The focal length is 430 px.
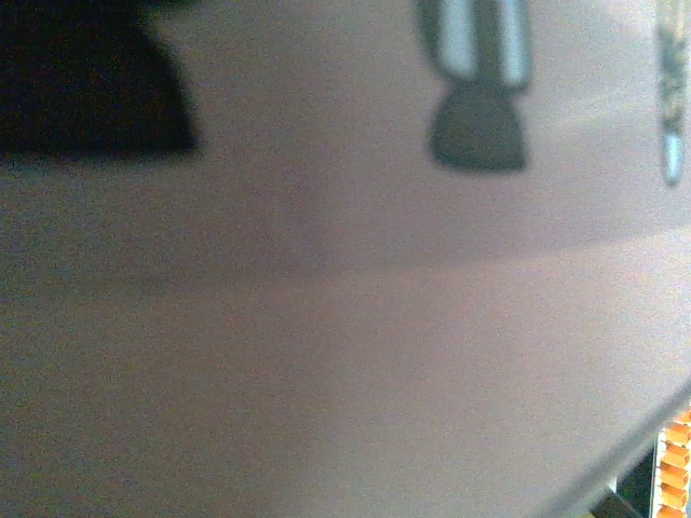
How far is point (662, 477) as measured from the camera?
26.3 cm
